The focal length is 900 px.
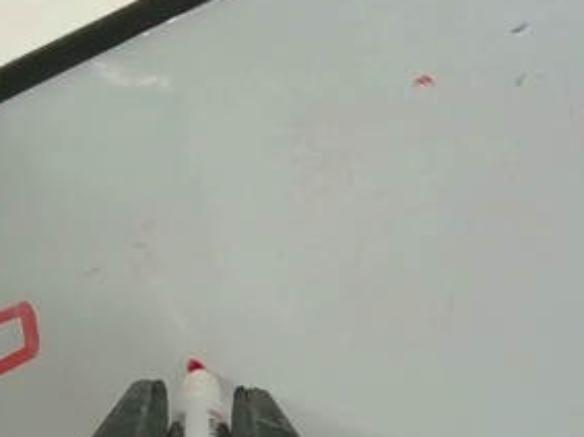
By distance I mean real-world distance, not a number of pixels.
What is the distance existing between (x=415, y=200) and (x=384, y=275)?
0.016 metres

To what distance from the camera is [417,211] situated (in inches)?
7.35

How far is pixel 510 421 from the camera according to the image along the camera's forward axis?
19.3cm

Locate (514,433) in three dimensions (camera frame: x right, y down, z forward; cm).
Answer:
(4.7, 4.7, 19.3)

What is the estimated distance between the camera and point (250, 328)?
17.7cm

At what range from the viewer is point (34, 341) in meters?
0.174

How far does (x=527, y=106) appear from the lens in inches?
7.46

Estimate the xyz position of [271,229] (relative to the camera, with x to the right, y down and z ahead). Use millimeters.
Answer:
(-4, 3, 178)

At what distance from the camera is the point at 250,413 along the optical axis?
127mm

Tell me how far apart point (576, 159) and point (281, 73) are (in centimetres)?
6.4

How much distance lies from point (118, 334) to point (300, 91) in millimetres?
60

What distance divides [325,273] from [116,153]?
0.155 ft

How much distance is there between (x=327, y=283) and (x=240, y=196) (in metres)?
0.025

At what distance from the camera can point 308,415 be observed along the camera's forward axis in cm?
18.5

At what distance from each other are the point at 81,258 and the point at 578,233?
4.05 inches

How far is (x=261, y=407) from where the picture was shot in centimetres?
13.1

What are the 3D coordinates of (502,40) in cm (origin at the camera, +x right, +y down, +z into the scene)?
(4.2, -3.5, 18.7)

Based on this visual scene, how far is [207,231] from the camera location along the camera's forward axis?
0.176 metres
